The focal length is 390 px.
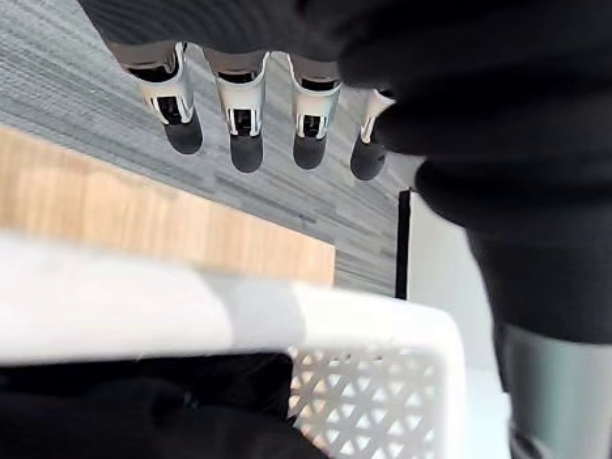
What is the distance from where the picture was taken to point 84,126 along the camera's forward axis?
604 millimetres

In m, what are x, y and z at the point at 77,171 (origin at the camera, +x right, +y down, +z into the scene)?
(-0.082, -0.021, 0.145)

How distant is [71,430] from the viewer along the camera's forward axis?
0.400 ft

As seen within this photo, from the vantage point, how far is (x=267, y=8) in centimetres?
7.2

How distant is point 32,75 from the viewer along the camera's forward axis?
554 mm

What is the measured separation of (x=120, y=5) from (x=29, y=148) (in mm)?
75

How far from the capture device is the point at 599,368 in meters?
0.07

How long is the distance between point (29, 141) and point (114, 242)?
0.04 meters

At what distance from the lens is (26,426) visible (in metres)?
0.10

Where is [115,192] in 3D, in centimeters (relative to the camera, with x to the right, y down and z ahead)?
(-7.3, -1.4, 15.4)

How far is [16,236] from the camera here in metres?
0.08

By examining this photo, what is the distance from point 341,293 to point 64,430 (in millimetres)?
88

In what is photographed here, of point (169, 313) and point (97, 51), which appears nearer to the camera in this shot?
point (169, 313)

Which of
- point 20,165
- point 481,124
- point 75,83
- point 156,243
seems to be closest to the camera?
point 481,124

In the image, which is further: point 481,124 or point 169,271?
point 169,271

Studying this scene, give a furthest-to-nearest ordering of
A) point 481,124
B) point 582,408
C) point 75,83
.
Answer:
point 75,83, point 582,408, point 481,124

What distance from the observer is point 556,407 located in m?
0.08

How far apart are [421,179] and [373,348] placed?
9.2cm

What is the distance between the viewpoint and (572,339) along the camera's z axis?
69mm

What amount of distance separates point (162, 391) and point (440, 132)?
127mm

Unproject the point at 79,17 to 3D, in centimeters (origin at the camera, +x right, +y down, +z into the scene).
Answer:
(-34.4, -32.2, 60.6)

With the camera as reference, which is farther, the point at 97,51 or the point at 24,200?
the point at 97,51
